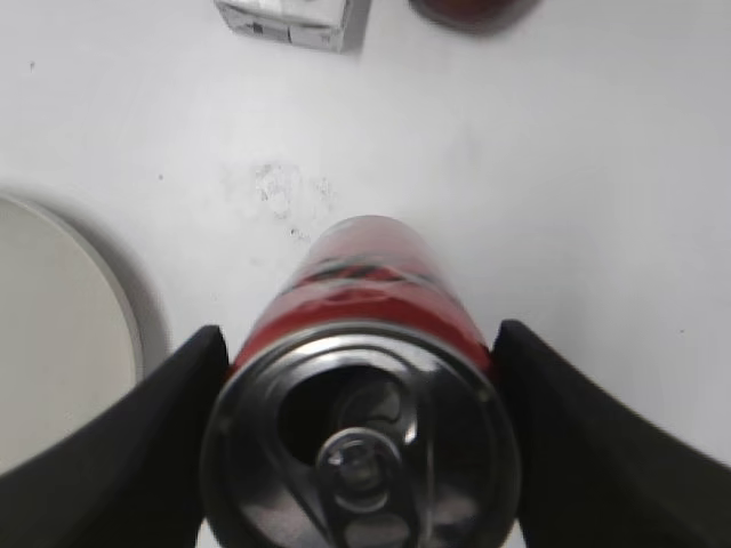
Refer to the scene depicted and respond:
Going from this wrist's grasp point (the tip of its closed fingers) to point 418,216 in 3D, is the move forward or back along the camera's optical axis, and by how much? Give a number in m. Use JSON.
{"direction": "forward", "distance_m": 0.200}

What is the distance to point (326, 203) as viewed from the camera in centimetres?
32.1

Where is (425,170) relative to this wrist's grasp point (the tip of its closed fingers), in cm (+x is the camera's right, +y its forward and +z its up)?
(3.4, 19.9, 7.3)

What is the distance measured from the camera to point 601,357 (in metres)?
0.33

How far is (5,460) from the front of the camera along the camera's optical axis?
32.2 cm

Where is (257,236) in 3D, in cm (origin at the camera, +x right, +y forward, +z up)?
(-6.3, 32.2, 0.9)

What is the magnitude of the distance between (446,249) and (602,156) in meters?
0.10

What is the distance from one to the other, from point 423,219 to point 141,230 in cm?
16.1

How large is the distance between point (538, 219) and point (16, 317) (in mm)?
300

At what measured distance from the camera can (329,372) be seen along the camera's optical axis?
3.62 inches

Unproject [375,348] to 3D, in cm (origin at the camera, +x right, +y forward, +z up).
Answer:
(0.1, 9.0, -1.5)

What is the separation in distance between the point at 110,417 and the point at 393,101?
10.39 inches

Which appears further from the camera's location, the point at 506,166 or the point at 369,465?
the point at 506,166

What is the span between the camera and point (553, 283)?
1.069ft

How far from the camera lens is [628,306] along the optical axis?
32.7 centimetres

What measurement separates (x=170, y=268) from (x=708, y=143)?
315 millimetres

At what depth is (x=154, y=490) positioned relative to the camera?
0.259 feet

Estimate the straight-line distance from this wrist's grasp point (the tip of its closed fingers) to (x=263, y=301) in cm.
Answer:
21.2

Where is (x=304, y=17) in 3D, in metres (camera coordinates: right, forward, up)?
(-0.031, 0.272, 0.114)

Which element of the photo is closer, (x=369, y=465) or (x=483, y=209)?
(x=369, y=465)

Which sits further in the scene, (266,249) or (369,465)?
(266,249)

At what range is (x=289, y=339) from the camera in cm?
9.0

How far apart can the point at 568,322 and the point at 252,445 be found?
0.891 ft

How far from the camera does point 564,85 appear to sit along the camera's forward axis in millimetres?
318

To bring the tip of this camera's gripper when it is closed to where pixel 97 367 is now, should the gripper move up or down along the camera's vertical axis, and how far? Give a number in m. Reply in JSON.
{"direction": "down", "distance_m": 0.039}
